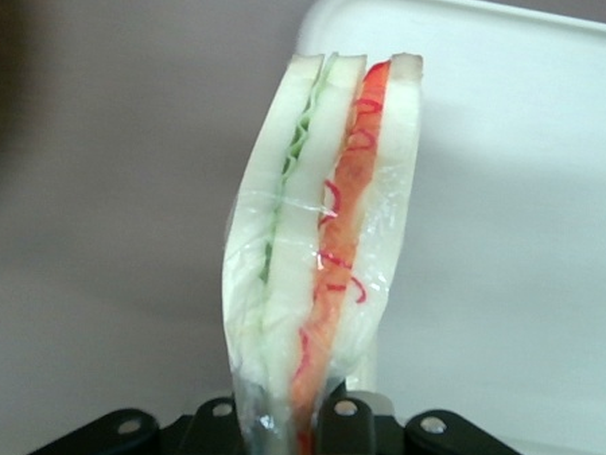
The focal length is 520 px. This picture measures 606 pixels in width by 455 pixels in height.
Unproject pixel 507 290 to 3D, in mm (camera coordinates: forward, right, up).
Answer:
(293, 117, -36)

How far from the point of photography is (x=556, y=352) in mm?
301

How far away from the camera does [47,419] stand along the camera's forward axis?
0.368 m

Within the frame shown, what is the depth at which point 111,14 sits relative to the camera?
10.80 inches

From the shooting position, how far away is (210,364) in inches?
13.28

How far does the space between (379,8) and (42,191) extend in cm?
21.7

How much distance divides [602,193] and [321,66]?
0.185 m

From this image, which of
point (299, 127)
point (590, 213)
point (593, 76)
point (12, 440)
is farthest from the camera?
point (12, 440)

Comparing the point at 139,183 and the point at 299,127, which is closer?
the point at 299,127

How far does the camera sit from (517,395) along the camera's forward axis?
0.314m

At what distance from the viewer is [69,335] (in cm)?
34.4

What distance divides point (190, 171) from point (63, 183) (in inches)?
2.97

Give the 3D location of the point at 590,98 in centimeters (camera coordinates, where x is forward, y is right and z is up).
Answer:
(25.3, 14.7, 6.6)

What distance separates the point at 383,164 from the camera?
141mm

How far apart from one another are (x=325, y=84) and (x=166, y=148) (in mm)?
158

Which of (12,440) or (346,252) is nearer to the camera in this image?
(346,252)

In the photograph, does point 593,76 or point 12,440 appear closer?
point 593,76

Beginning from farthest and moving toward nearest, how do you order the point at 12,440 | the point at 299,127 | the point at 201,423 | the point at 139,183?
the point at 12,440 → the point at 139,183 → the point at 299,127 → the point at 201,423

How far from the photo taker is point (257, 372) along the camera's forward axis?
4.96 inches

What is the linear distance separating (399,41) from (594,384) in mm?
231

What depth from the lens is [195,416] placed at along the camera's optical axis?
0.119 meters

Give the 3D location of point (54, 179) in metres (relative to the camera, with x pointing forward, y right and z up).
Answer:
(0.309, -0.142, 0.028)

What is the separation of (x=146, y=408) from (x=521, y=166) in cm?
27.9
